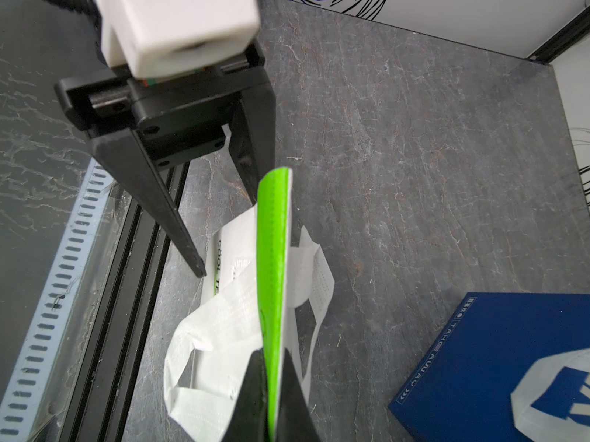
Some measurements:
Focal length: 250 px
camera-to-pixel x=150, y=341 distance: 11.4 in
camera-to-pixel x=138, y=41 distance: 2.4 in
camera-to-pixel x=347, y=225 distance: 15.3 in
camera-to-pixel x=145, y=304 distance: 11.7 in
camera-to-pixel x=429, y=377 distance: 12.5 in
